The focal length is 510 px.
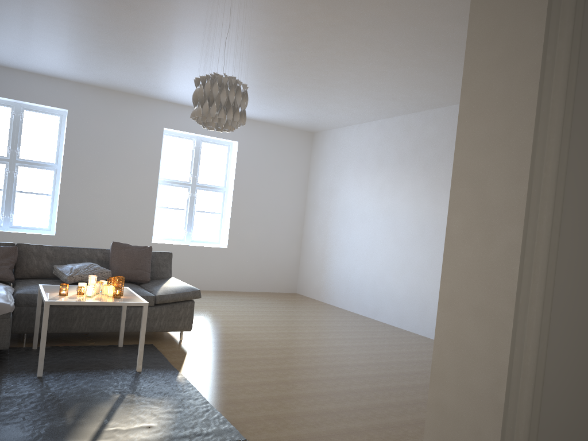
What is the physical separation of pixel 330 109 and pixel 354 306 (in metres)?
2.81

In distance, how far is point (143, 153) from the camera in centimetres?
742

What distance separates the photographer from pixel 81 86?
6958 mm

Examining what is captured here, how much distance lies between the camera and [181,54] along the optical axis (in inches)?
206

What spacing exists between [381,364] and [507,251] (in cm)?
408

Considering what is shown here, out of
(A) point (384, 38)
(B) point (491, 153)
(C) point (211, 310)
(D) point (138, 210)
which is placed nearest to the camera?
(B) point (491, 153)

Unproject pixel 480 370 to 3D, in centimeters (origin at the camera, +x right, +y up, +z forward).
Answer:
(28, -21, 76)

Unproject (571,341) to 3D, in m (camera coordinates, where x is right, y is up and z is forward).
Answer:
(0.43, -0.17, 0.78)

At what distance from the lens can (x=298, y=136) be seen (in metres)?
8.67

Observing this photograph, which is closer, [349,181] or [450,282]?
[450,282]

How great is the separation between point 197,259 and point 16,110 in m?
3.21

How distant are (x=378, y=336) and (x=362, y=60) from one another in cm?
302

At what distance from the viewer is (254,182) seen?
832 centimetres

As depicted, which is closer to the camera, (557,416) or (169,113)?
(557,416)

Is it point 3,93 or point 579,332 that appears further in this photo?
point 3,93

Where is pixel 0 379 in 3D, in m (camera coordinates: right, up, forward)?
(-1.85, -0.95, 3.22)

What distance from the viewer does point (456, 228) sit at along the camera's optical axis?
0.82m

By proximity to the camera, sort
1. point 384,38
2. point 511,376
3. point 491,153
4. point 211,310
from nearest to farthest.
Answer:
point 511,376
point 491,153
point 384,38
point 211,310

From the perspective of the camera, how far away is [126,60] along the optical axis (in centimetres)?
564

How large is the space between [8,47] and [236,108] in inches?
148

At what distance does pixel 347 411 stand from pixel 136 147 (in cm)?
537

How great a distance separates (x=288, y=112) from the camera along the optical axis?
738 centimetres

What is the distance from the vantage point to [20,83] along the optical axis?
6605 mm
